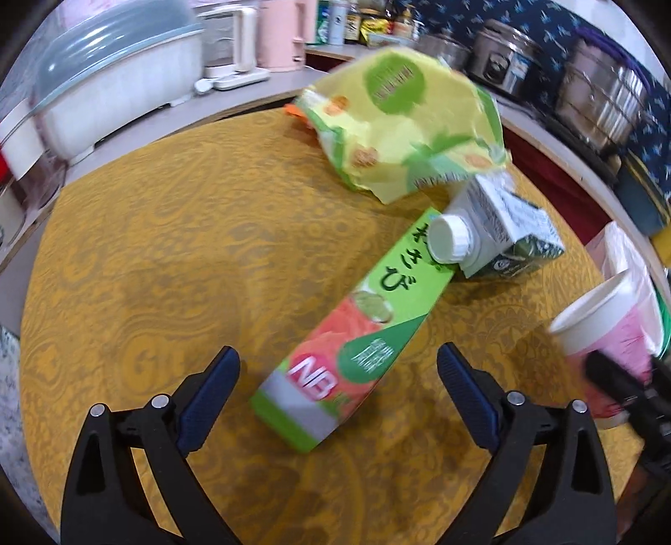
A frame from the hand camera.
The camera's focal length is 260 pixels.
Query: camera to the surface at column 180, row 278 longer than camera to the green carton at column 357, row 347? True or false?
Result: true
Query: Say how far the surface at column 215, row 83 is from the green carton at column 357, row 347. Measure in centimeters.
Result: 61.7 cm
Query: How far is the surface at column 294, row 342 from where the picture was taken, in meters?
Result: 0.143 m
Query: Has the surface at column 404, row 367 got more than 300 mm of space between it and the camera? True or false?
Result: false
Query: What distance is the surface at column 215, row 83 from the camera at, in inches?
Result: 16.5 in
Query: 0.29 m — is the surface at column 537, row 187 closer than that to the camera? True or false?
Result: false
